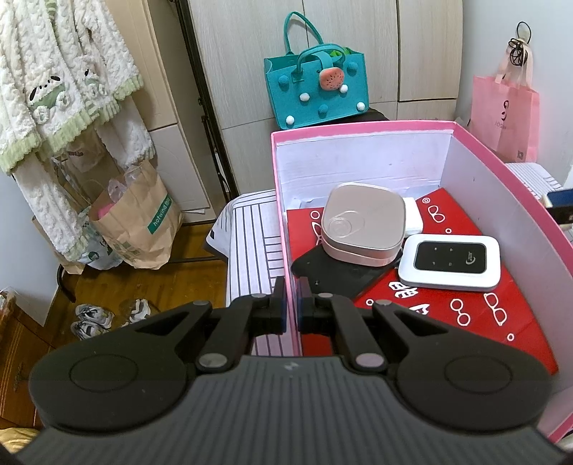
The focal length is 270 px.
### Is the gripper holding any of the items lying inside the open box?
No, its black jaws are at the box's near wall and not holding any of the items inside.

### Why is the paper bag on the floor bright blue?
It isn't blue; it's brown.

### Is the red printed box at (448, 315) nearer to the point the photo was taken from than the point at (426, 397)?
No.

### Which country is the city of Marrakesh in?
Marrakesh is in Morocco.

### Are the camera and the white pocket router at (449, 263) more than 10 in apart?
No.

### the depth at the point at (282, 162) (inches)?
The camera is 10.4 in from the point at (282, 162).

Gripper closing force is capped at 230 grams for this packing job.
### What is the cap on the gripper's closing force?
The closing force is capped at 230 grams.

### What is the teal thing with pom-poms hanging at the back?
A handbag

